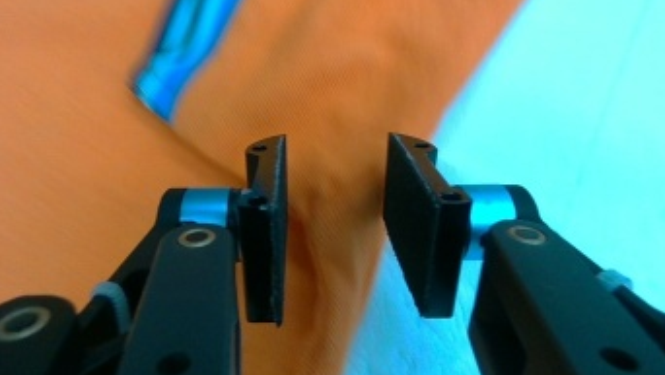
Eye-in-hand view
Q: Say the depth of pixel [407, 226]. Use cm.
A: It's roughly 9.6 centimeters from the lens.
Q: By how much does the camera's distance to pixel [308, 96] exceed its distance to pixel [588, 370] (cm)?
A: Roughly 7.2 centimeters.
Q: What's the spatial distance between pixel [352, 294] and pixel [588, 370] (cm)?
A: ~6.9 centimeters
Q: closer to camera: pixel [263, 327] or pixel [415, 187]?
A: Pixel [415, 187] is nearer the lens.
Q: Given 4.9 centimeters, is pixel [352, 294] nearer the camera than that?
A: no
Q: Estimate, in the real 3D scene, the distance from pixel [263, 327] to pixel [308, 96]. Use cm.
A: approx 6.7 centimeters
